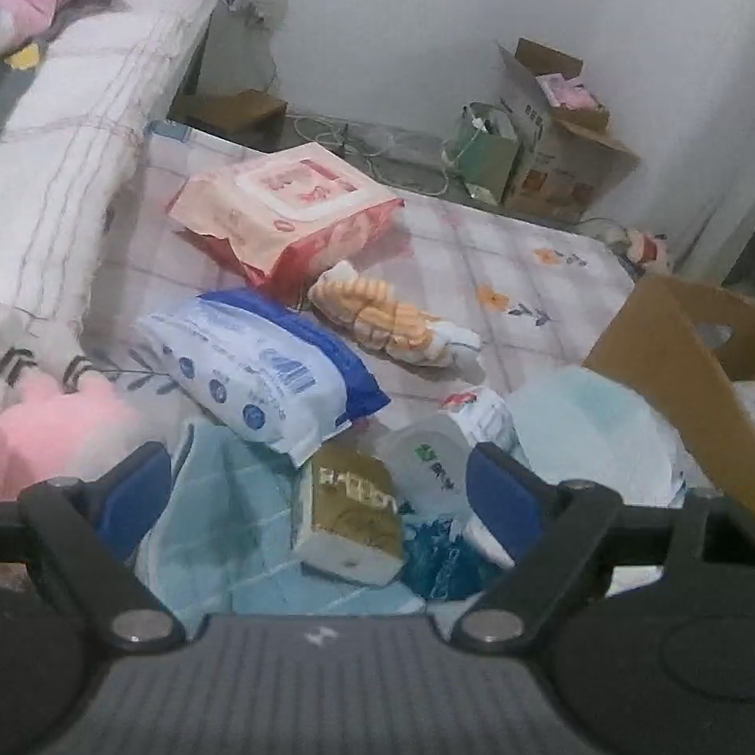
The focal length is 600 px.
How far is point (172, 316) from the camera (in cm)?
34.6
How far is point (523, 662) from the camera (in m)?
0.052
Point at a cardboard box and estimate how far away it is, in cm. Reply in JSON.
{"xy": [703, 400], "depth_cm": 33.6}
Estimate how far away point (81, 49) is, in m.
0.634
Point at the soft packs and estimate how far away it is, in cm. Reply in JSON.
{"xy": [262, 377], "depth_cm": 30.4}
